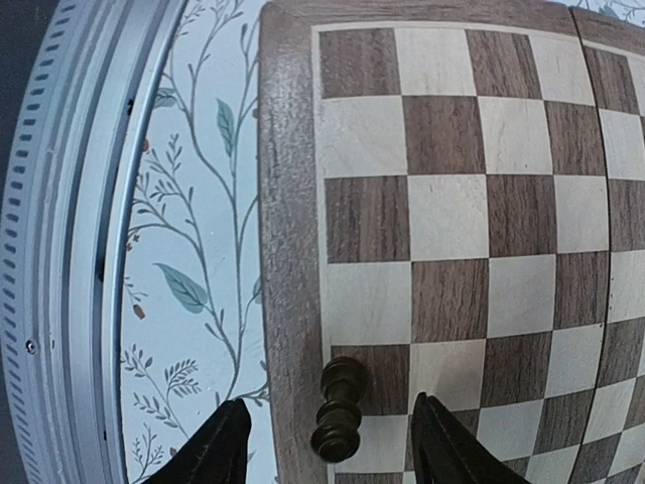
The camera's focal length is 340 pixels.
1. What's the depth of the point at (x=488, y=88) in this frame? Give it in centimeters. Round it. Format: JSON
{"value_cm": 11}
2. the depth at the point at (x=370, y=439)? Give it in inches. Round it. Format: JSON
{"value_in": 5}
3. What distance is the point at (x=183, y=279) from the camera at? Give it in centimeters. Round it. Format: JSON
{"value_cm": 16}
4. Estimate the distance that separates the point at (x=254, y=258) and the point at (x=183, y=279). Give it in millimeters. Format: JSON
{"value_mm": 38}
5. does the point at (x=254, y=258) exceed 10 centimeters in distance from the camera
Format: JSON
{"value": true}
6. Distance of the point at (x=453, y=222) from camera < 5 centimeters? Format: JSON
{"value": false}
